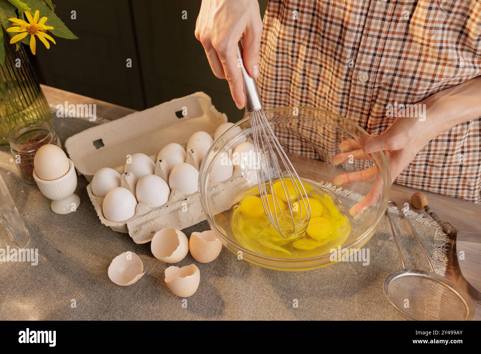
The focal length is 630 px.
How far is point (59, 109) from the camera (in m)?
1.02
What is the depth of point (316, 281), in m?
0.76
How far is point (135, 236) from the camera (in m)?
0.79
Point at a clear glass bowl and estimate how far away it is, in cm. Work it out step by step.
Pixel: (309, 164)
Edge pixels: (199, 186), (388, 170)
Apparent span = √((388 − 199)² + (186 − 170)²) = 190 px
Actual span ≈ 23.8 cm
Distance = focal length × actual span ÷ apparent span = 630 × 23.8 ÷ 190 = 78.9 cm
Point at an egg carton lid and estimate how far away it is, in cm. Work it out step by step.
Pixel: (143, 132)
Edge pixels: (70, 157), (215, 107)
Apparent span = √((215 − 70)² + (157 − 107)²) = 153 px
Actual span ≈ 22.6 cm
Distance = focal length × actual span ÷ apparent span = 630 × 22.6 ÷ 153 = 93.1 cm
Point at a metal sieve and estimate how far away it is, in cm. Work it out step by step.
Pixel: (425, 289)
Edge pixels: (386, 210), (453, 320)
Apparent span = √((453 − 386)² + (320 − 210)²) = 129 px
Actual span ≈ 14.6 cm
Distance = focal length × actual span ÷ apparent span = 630 × 14.6 ÷ 129 = 71.3 cm
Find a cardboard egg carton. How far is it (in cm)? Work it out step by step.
Pixel: (150, 144)
Edge pixels: (66, 148), (255, 174)
Apparent span = √((255 − 66)² + (174 − 148)²) = 191 px
Actual span ≈ 27.6 cm
Distance = focal length × actual span ÷ apparent span = 630 × 27.6 ÷ 191 = 91.0 cm
